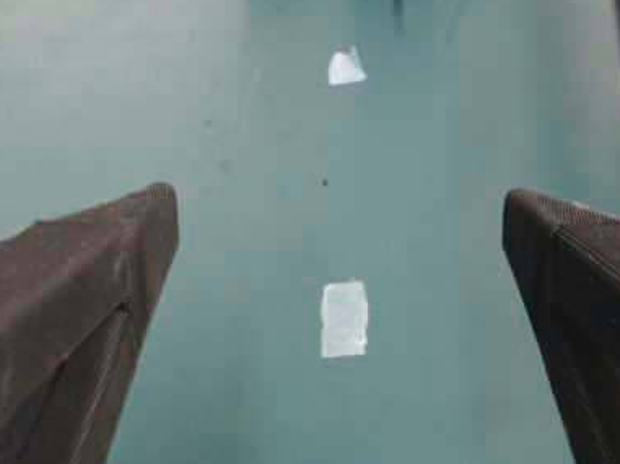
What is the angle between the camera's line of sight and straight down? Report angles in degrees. 31
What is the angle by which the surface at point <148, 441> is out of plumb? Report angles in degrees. 90
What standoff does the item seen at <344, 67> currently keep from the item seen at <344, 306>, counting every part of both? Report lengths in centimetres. 5.7
